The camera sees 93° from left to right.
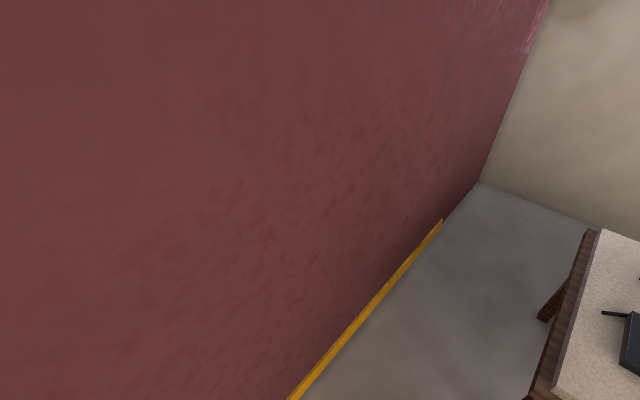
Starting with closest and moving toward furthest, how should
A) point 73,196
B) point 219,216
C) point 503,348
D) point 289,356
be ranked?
point 73,196 < point 219,216 < point 289,356 < point 503,348

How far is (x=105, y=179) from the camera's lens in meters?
0.46

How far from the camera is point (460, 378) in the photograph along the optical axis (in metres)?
1.70

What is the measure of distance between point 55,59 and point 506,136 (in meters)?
3.05

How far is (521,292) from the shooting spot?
6.912 feet

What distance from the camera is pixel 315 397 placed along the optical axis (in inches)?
64.81

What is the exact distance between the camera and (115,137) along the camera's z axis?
1.471 ft

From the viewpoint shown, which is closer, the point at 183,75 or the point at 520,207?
the point at 183,75

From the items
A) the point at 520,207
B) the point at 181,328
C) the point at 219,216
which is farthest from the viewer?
the point at 520,207

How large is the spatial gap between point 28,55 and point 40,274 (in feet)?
1.00

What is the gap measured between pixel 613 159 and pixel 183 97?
2976 mm

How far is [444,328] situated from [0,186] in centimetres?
211.4

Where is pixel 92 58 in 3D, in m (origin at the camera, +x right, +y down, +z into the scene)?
(-0.291, -0.181, 0.390)

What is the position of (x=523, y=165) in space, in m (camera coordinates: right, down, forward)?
(1.803, -0.306, 2.702)

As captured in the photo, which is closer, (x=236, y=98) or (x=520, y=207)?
(x=236, y=98)

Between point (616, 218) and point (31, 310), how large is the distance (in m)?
3.42

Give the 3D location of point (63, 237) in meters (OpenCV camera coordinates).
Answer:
(-0.382, 0.056, 0.454)

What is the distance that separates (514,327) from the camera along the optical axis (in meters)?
1.92

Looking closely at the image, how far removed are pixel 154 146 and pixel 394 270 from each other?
1840mm

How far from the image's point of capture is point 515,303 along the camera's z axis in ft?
6.71

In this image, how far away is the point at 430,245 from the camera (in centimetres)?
244.1

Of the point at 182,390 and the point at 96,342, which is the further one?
the point at 182,390

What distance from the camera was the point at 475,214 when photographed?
8.869 ft
